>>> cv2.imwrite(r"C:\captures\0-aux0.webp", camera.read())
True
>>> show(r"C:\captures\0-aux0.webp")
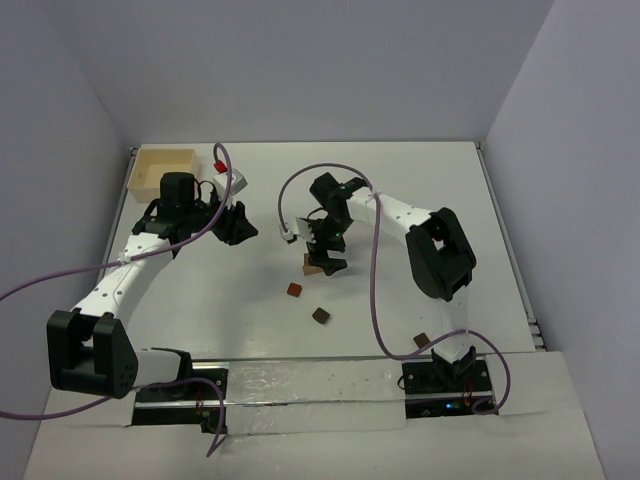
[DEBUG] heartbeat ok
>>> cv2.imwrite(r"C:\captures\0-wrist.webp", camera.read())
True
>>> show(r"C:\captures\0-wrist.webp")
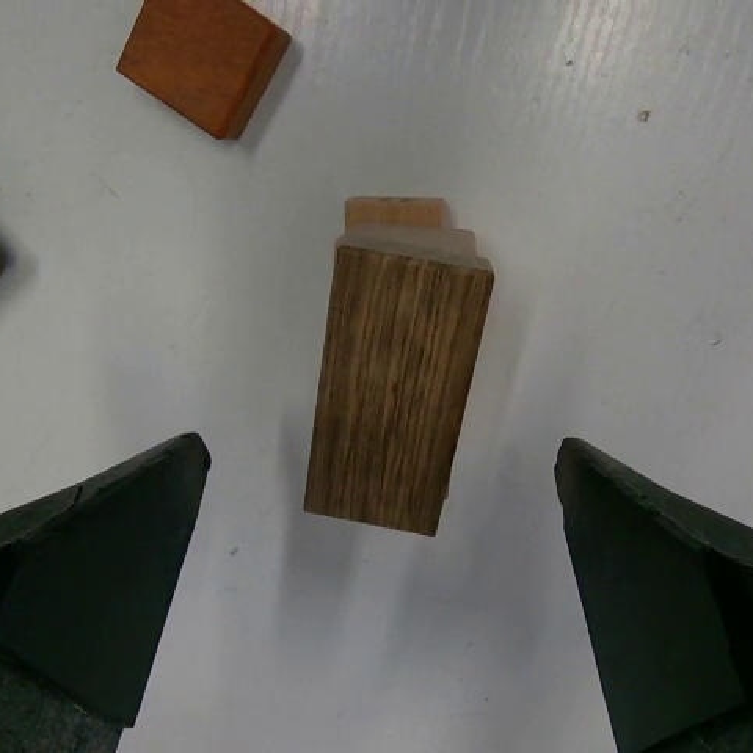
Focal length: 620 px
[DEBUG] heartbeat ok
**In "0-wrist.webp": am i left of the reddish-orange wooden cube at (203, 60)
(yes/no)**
no

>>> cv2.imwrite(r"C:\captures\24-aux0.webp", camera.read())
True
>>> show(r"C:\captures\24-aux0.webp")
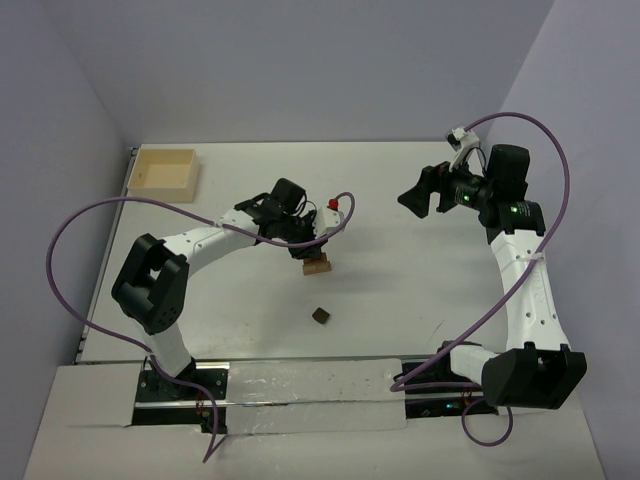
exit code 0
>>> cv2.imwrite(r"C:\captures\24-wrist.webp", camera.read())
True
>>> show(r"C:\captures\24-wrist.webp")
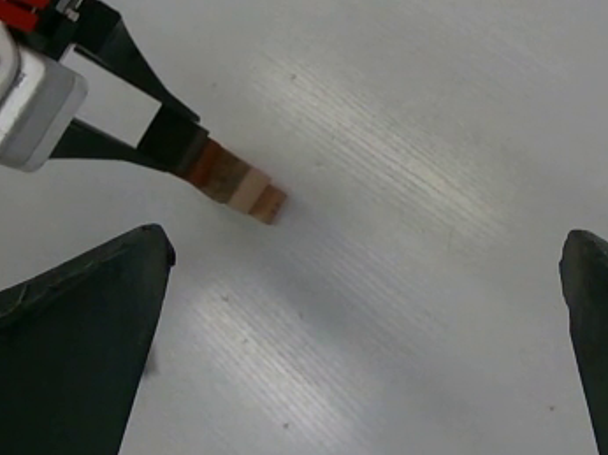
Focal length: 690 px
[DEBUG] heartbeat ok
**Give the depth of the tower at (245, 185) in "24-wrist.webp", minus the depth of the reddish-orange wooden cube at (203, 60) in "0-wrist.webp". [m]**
0.292 metres

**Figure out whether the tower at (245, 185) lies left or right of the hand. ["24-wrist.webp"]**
left

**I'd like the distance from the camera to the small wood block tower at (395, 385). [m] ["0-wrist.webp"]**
around 0.121 metres

